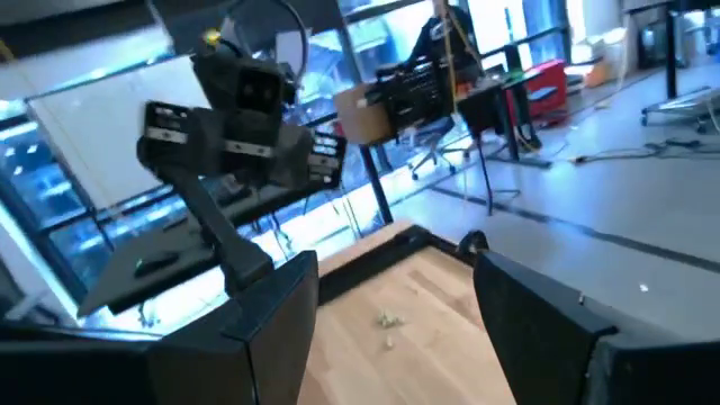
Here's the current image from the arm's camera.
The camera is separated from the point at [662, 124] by 3.06 meters.
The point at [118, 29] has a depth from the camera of 2.82 meters.
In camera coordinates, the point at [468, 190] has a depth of 3.07 meters.
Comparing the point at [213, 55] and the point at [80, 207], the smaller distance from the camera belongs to the point at [213, 55].
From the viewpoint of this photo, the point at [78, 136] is 2.55 meters away.
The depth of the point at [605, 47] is 4.30 meters.
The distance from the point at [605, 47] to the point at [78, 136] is 5.39 meters.
